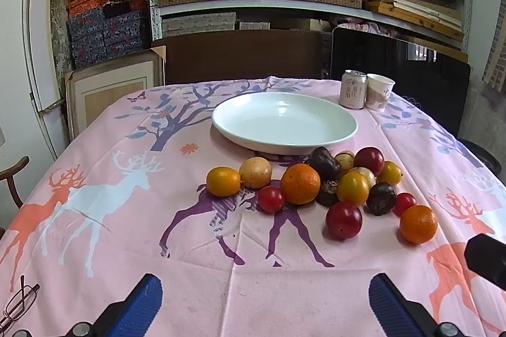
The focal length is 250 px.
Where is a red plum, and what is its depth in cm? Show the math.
Pixel: (344, 220)
Opposite edges: (344, 201), (344, 241)
Size in pixels = 241 - 201 = 40 px
True size ≈ 4.0 cm
Depth = focal length * true size / size in pixels = 250 * 4.0 / 40 = 25.0 cm
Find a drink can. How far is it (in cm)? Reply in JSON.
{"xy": [353, 88], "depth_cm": 52.7}
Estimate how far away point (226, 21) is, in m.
1.050
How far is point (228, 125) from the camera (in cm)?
43.6
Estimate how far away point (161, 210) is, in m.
0.284
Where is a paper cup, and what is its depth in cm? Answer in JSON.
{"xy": [380, 92], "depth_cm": 52.0}
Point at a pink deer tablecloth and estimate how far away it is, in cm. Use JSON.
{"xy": [228, 326], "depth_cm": 18.5}
